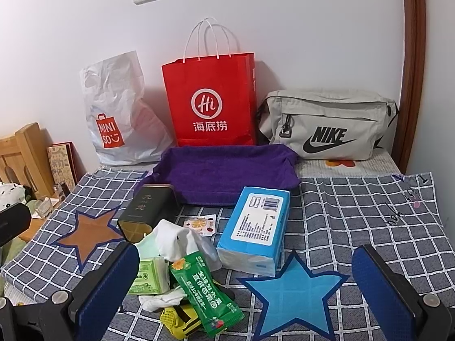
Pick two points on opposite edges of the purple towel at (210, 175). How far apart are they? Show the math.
Real span ≈ 35.7 cm
Edges: (145, 177), (296, 174)
Span in pixels = √((296 - 145)² + (177 - 174)²) = 151 px
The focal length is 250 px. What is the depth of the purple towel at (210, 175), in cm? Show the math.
Distance from the camera = focal length · real span / span in pixels = 250 · 35.7 / 151 = 59.1 cm
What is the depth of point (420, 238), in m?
0.383
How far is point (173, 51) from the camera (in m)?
0.680
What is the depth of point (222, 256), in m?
0.374
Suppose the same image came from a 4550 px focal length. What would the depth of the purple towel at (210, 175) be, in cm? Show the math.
Distance from the camera = focal length · real span / span in pixels = 4550 · 35.7 / 151 = 1075.7 cm
